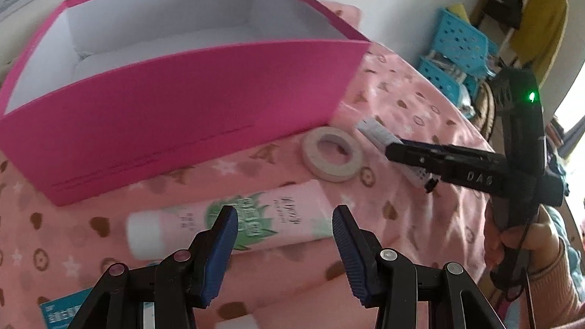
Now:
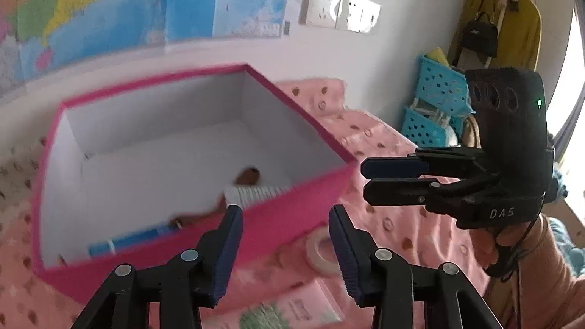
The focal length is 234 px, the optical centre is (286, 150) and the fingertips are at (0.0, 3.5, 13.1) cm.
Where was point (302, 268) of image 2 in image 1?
[296, 167]
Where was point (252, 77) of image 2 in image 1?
out of view
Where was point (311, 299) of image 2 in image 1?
[304, 202]
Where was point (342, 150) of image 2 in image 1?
[352, 32]
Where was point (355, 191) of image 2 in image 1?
[364, 101]
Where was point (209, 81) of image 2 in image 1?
out of view
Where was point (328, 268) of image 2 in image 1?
[327, 171]
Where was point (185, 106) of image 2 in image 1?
[190, 6]
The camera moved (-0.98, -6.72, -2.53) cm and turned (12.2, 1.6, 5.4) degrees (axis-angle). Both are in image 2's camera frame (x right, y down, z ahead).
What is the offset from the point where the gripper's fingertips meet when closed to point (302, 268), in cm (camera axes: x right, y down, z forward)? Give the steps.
Match in image 1: (296, 167)
Lens distortion: too large to triangulate
Estimated depth ≈ 22.5 cm
Right of the camera ≈ 1.7 cm
Down from the camera ≈ 12.5 cm
Offset = (right, down, depth) − fingertips = (1.7, 12.5, 22.5) − (0.0, 3.5, 13.1) = (1.7, 9.0, 9.4) cm
Is that point where the fingertips would close? no
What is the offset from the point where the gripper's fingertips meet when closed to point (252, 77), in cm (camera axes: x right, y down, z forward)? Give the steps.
Match in image 1: out of view, so can't triangulate
Estimated depth ≈ 33.4 cm
Right of the camera ≈ -5.1 cm
Down from the camera ≈ -11.0 cm
Offset = (right, down, depth) − fingertips = (-5.1, -11.0, 33.4) − (0.0, 3.5, 13.1) = (-5.1, -14.5, 20.3) cm
Is that point where the fingertips would close? no
